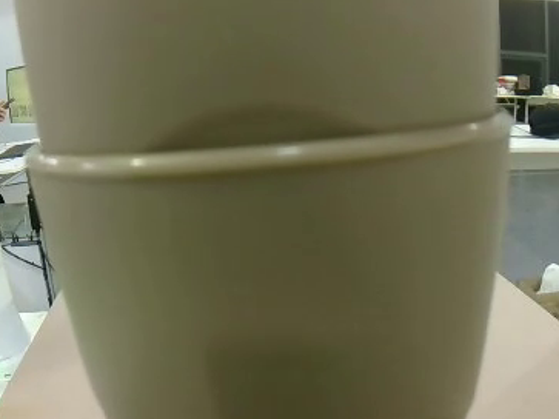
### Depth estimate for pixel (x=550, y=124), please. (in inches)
78.9 in.

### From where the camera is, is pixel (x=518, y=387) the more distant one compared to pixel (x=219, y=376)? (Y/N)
Y.

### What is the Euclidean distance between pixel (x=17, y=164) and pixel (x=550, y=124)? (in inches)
91.2 in.

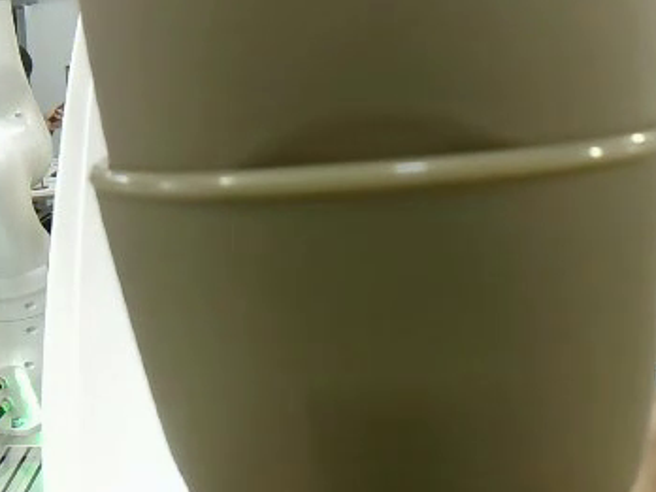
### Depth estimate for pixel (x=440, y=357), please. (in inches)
2.5 in.

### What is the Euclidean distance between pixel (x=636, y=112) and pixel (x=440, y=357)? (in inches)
1.2 in.

